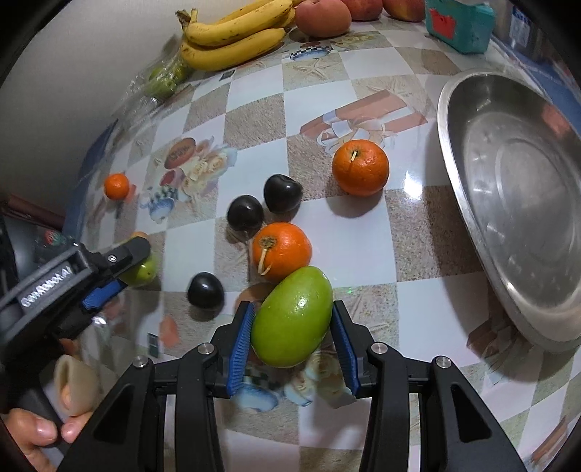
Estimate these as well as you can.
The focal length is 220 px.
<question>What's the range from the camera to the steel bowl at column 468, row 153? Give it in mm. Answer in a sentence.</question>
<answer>Along the camera's viewing axis, the steel bowl at column 468, row 153 is 114 mm out.</answer>
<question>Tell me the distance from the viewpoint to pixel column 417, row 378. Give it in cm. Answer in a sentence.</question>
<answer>In this image, the depth of pixel column 417, row 378 is roughly 6.3 cm.</answer>
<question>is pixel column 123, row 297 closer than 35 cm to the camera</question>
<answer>Yes</answer>
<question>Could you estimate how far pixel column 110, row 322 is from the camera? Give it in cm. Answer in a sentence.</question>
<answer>Pixel column 110, row 322 is at a depth of 21.8 cm.</answer>
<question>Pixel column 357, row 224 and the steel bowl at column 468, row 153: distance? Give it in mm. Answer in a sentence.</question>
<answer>From pixel column 357, row 224 to the steel bowl at column 468, row 153 it is 110 mm.</answer>
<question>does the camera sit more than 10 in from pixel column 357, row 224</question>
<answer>No</answer>
